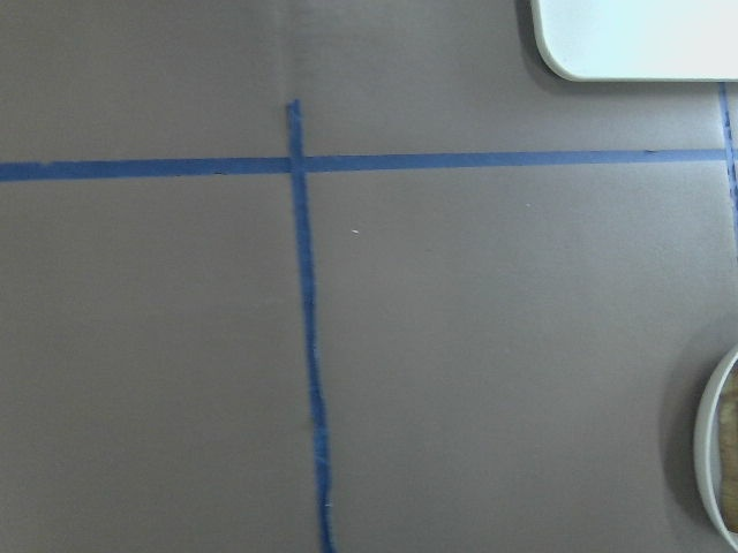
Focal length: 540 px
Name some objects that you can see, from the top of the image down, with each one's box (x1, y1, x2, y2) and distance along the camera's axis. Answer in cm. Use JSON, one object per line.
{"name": "white plastic tray", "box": [532, 0, 738, 81], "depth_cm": 41.8}
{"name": "white plastic tray", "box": [694, 346, 738, 551], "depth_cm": 42.7}

